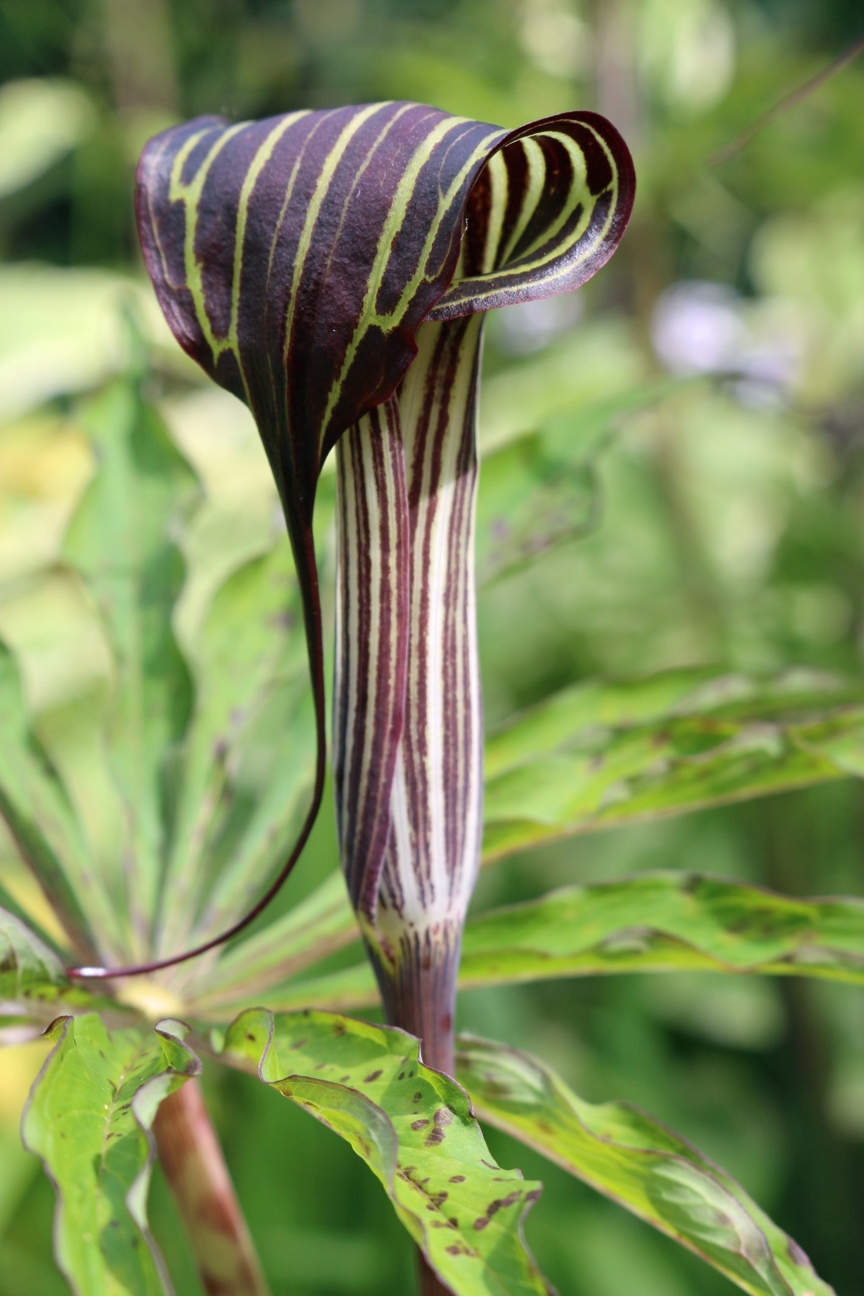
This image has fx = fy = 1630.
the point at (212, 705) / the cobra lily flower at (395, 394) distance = 118mm
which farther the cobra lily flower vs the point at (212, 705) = the point at (212, 705)
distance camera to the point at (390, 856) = 232mm
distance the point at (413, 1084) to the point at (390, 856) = 33mm
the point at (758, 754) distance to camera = 288mm
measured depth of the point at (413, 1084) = 214mm
